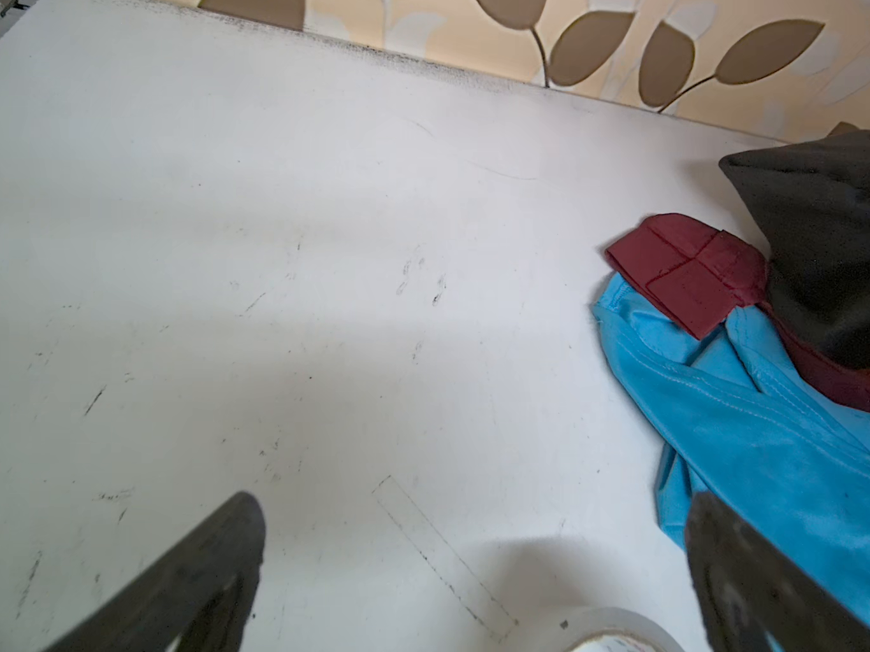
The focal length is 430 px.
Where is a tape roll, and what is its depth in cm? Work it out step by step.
Position in the image: (612, 631)
Opposite edges: (521, 631), (665, 631)
Size in the image = 665 - 521 = 144 px
True size ~ 6.6 cm
Distance from the camera = focal length * true size / size in the image = 430 * 6.6 / 144 = 19.7 cm
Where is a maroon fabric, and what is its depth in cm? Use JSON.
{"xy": [714, 281], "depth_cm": 37.2}
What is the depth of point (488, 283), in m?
0.31
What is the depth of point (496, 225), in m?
0.35
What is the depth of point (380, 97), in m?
0.40
